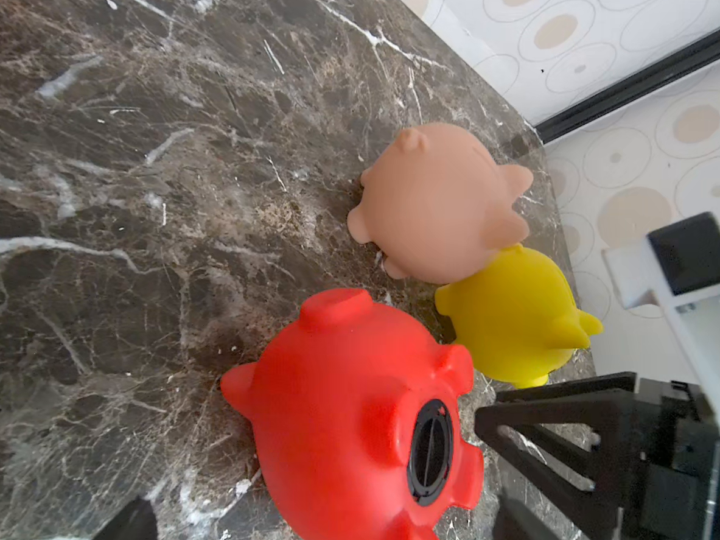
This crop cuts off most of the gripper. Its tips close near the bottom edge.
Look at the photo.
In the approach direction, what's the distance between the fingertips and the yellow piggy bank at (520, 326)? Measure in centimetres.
22.2 cm
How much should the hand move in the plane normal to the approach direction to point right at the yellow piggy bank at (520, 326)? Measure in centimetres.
right by 16.2 cm, down by 8.5 cm
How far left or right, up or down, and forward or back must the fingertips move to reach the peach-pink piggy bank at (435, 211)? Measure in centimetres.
right by 7.8 cm, up by 0.7 cm, forward by 21.2 cm
